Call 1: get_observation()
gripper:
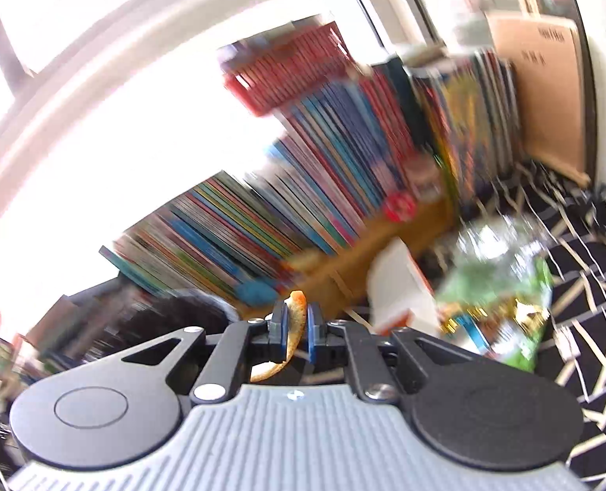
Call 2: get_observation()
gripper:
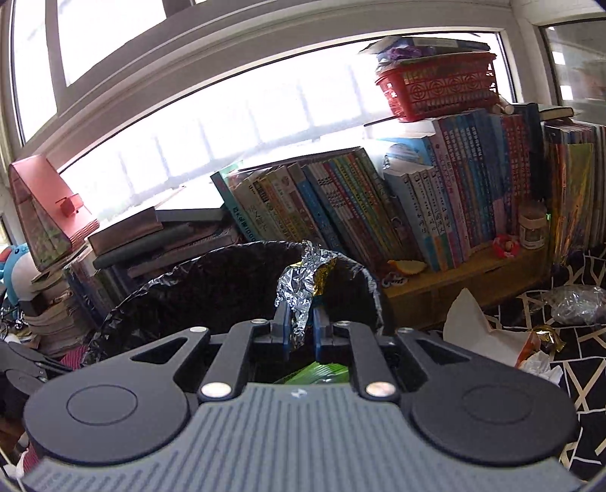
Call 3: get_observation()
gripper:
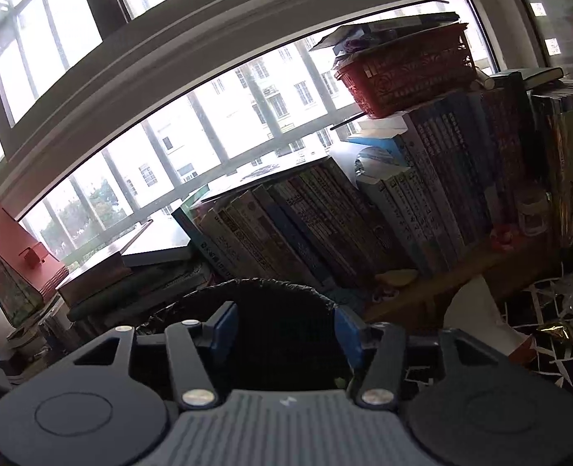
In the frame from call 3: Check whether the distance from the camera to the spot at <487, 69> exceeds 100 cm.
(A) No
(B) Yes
(A) No

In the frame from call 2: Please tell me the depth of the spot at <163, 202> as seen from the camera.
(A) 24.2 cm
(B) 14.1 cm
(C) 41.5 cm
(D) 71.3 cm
(C) 41.5 cm

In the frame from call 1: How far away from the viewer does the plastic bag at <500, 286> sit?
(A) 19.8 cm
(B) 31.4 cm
(B) 31.4 cm

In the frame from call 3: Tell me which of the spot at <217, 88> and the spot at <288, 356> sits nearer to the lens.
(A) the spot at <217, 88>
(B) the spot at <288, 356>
(B) the spot at <288, 356>

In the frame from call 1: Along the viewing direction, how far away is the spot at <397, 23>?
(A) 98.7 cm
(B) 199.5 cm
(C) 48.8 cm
(C) 48.8 cm

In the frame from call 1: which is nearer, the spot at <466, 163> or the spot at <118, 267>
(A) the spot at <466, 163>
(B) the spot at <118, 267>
(B) the spot at <118, 267>

